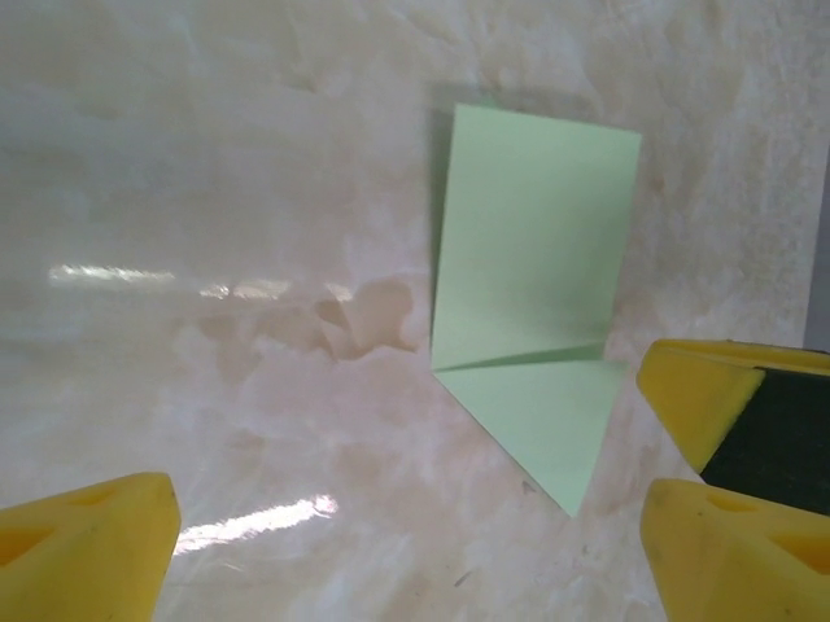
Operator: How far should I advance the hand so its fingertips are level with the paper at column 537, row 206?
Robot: The paper at column 537, row 206: 15.2 cm.
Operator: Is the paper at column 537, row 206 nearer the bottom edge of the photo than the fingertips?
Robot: No.
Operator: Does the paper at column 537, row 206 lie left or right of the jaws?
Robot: Right.
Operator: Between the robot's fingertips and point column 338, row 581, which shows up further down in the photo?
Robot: In the photo, point column 338, row 581 appears further down.
